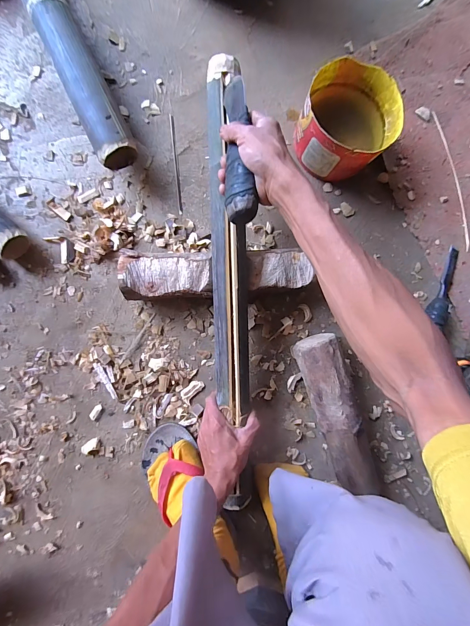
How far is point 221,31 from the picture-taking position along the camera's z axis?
1.748ft

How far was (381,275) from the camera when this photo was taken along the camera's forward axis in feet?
0.892

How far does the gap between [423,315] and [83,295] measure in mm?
484

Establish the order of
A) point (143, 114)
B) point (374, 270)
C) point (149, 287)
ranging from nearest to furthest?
point (374, 270)
point (149, 287)
point (143, 114)

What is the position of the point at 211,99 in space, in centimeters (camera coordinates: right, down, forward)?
(-3.2, -29.1, 41.1)

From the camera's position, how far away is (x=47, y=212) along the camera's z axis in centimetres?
50.3

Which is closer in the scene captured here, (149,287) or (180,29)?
(149,287)

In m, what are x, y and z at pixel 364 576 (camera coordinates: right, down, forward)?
(0.070, 0.144, 0.167)

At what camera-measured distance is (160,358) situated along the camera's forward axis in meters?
0.512

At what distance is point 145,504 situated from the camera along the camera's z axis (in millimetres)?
500

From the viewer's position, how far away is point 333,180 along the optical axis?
21.33 inches

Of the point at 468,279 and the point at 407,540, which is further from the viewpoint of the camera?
the point at 468,279

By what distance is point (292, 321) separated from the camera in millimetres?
537

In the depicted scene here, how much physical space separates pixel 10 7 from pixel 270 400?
79.3 centimetres

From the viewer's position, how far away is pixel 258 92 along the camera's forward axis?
53.8 centimetres

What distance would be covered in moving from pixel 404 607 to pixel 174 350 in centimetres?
42.2

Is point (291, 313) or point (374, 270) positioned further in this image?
point (291, 313)

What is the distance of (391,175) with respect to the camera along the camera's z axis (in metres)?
0.550

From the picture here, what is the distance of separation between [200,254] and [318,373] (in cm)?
25.9

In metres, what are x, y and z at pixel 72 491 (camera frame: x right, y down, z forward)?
(-0.264, 0.290, 0.493)

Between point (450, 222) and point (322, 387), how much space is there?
1.298 feet

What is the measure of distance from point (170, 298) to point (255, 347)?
168mm

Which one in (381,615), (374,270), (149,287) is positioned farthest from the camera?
(149,287)
